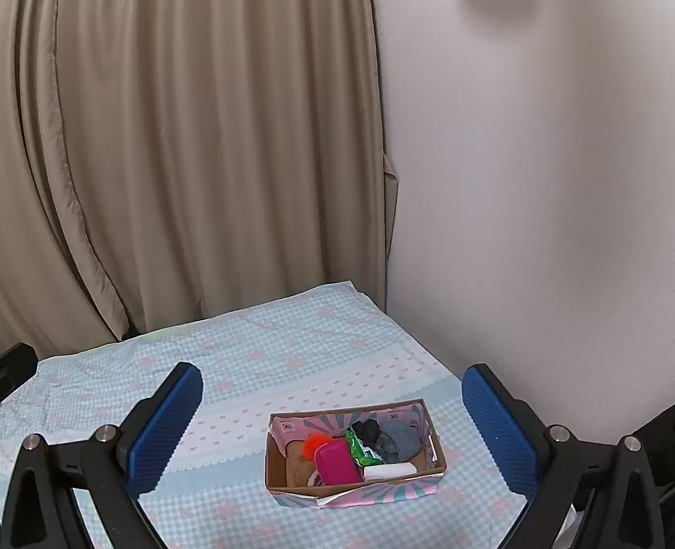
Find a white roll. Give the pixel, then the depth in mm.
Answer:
(387, 472), 475 mm

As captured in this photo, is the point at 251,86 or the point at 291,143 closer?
the point at 251,86

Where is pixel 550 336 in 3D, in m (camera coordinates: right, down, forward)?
(0.541, 0.155, 0.638)

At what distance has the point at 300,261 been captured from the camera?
1219mm

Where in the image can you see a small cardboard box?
[279,477]

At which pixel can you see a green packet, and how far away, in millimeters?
[360, 450], 552 millimeters

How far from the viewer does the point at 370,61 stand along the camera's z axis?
2.966 feet

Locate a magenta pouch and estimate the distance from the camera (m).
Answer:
(336, 462), 0.518 m

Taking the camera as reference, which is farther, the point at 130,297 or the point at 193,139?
the point at 130,297

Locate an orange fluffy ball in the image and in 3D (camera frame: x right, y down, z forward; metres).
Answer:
(314, 442), at (-0.047, 0.353, 0.580)

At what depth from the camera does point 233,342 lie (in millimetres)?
930

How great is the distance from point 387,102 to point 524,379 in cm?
103.2

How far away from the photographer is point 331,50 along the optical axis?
2.808ft

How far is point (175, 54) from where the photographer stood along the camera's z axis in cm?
64.4

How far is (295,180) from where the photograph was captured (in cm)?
105.1

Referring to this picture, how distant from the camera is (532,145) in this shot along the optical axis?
1.854 feet

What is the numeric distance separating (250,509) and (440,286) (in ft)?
2.89

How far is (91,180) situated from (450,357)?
1401mm

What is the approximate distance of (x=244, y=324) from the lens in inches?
38.93

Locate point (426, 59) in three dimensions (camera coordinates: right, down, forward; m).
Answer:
(0.278, -0.662, 0.757)

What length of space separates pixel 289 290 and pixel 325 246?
237 millimetres
